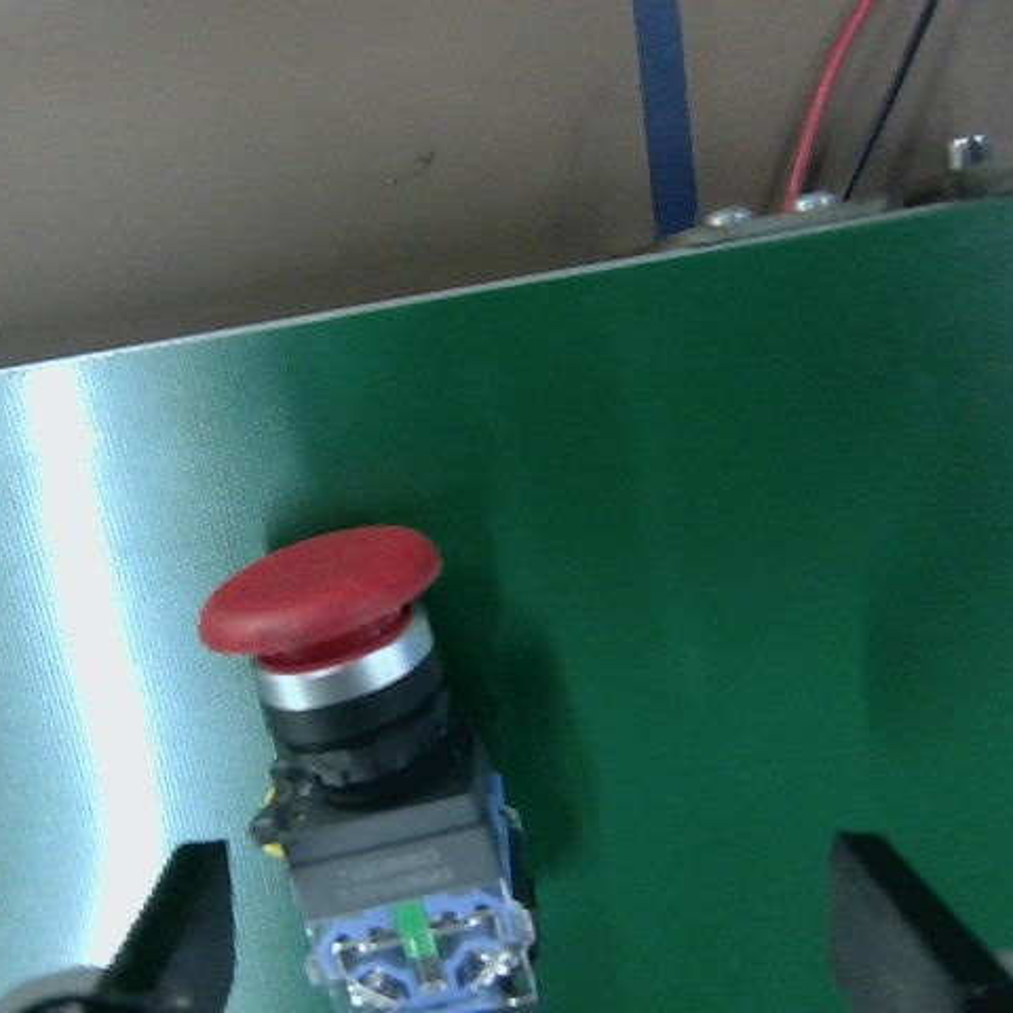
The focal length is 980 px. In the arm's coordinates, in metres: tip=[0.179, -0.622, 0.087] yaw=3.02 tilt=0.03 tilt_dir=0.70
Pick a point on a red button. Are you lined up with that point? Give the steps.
Red button: at (323, 600)
Where the gripper would land: (523, 859)
Offset right in the picture ≈ -0.030 m
Offset up in the picture ≈ 0.046 m
Picture right, in the arm's axes = (cos(yaw), sin(yaw)) = (cos(3.02), sin(3.02)) = (-0.993, 0.121)
Picture up, in the arm's axes = (-sin(yaw), cos(yaw)) = (-0.121, -0.993)
Move = offset right × picture right + offset up × picture up = -0.030 × (-0.993, 0.121) + 0.046 × (-0.121, -0.993) = (0.024, -0.049) m
New position = tip + move = (0.179, -0.622) + (0.024, -0.049) = (0.203, -0.671) m
Distance to move = √(0.024² + (-0.049)²) = 0.055 m
Lined up (within 0.02 m)? 0.055 ≥ 0.02, so no
